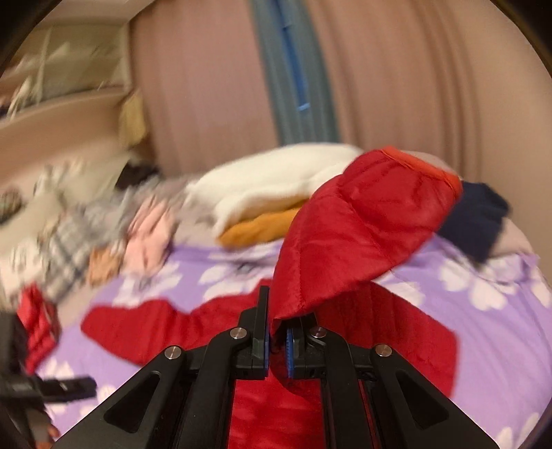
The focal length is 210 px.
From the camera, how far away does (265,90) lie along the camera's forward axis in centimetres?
104.4

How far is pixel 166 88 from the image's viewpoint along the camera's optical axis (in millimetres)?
1145

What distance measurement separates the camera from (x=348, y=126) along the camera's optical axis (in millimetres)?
1009

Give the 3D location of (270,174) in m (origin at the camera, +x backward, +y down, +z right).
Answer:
(-0.571, -0.172, -0.011)

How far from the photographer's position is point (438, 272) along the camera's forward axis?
37.2 centimetres

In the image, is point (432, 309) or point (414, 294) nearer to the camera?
point (432, 309)

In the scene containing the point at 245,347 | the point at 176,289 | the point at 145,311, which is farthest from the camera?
the point at 176,289

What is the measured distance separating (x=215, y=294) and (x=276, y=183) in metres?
0.33

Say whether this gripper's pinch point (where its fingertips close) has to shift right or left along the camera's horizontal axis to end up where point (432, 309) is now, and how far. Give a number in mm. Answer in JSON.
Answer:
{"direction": "right", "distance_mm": 300}

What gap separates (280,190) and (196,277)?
13.52 inches

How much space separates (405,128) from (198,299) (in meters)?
1.27

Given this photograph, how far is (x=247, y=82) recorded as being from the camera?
3.408 ft

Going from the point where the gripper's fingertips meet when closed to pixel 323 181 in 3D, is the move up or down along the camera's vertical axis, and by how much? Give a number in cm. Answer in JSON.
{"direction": "up", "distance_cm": 18.2}

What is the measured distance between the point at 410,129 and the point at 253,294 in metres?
1.19

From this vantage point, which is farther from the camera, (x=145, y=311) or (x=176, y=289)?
(x=176, y=289)

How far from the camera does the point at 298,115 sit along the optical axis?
42.53 inches

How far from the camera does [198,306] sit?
0.48 m

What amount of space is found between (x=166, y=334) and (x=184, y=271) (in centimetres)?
29.3

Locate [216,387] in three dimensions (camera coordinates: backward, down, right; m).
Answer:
(-0.050, 0.044, -0.017)

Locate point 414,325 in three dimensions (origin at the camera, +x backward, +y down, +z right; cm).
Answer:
(-27.3, 14.4, 22.9)

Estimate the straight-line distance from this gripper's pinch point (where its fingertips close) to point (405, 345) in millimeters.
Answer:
263

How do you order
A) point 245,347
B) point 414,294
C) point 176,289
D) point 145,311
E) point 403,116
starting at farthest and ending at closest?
point 403,116
point 176,289
point 145,311
point 414,294
point 245,347

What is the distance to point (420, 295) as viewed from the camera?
347 mm

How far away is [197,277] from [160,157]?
138.7cm

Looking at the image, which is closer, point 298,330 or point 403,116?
point 298,330

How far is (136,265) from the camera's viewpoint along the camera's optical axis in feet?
2.26

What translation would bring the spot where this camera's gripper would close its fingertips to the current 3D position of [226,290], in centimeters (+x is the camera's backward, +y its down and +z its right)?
(-38.3, 9.6, -12.0)
